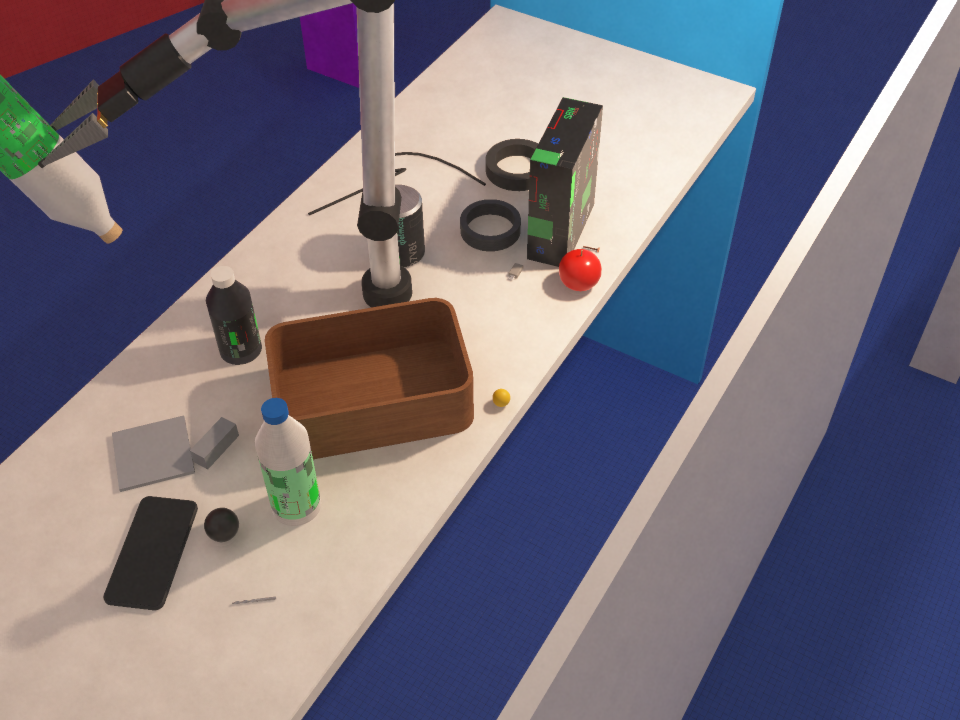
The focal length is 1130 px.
Prompt: Depth of the block seen at (214, 443) from the viewer, in m? Format: JSON
Response: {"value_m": 1.49}

Prompt: How far is the phone seen at (151, 553) from the block seen at (214, 443), in m? Format: JSON
Response: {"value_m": 0.17}

Prompt: Find the distance between the phone seen at (151, 553) and the camera. [m] Format: JSON
Response: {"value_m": 1.40}

Prompt: I want to know how far the ball seen at (501, 397) is from the spot at pixel (808, 169). [m] Format: JSON
Response: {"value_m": 1.95}

Prompt: What is the distance between the camera and the ball seen at (501, 397), in m? Format: JSON
Response: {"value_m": 1.54}

Prompt: Farther one, the spot at pixel (26, 600) or the spot at pixel (569, 198)? Format: JSON
Response: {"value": "spot at pixel (569, 198)"}

Prompt: Report the depth value at the spot at pixel (42, 199). [m] Format: JSON
Response: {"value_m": 1.51}

